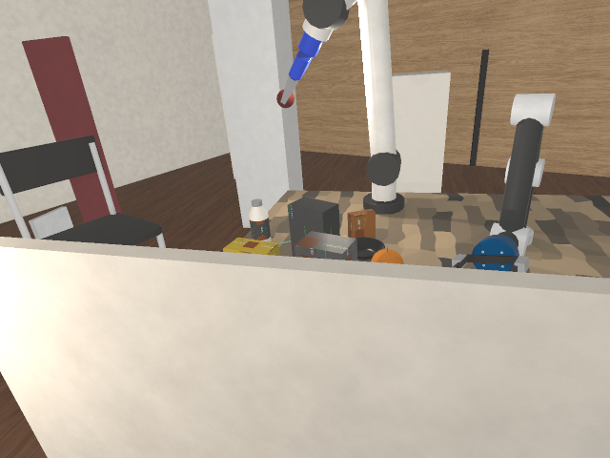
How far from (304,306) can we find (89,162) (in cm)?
180.5

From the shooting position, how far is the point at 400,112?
277.4 centimetres

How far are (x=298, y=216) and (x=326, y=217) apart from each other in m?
0.071

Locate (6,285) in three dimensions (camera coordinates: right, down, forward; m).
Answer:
(-0.316, 0.060, 0.392)

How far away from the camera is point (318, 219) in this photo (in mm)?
817

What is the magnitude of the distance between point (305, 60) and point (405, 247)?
58.4 centimetres

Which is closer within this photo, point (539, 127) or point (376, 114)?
point (539, 127)

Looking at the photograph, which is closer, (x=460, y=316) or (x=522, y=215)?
(x=460, y=316)

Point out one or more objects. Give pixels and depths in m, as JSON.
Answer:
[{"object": "box", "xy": [361, 223], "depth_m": 1.011}, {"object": "bottle", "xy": [259, 221], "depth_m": 1.031}]

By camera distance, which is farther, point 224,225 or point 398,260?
point 224,225

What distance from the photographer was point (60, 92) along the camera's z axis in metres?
2.188

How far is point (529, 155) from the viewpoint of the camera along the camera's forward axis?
0.795 m

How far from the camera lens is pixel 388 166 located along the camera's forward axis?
1.139 metres

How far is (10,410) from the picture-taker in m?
1.371

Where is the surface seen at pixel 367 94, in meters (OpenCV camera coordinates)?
(0.185, -0.397, 1.101)

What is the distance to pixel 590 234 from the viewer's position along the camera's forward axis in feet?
3.203

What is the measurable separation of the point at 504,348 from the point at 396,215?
37.12 inches

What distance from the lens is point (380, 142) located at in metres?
1.132
